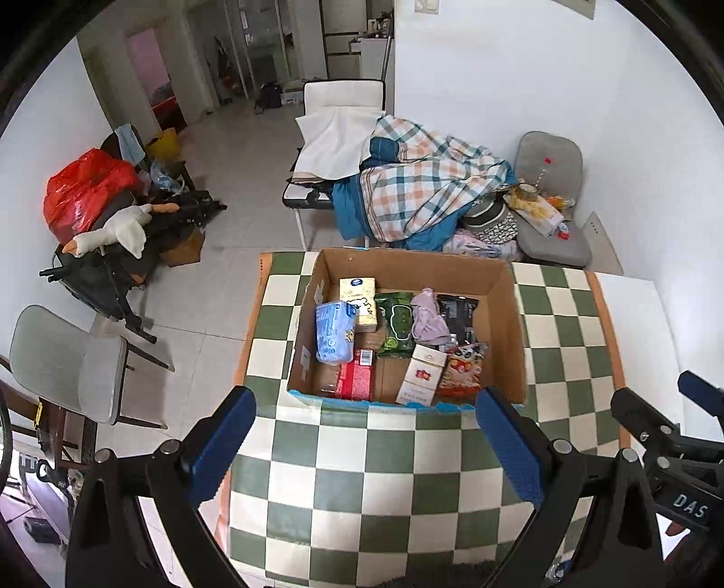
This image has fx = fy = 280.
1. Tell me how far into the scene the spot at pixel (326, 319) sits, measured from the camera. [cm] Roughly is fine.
44 cm
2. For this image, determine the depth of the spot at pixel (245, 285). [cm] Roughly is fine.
148 cm
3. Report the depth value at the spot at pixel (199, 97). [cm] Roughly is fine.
282 cm
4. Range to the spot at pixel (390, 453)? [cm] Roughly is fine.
41 cm
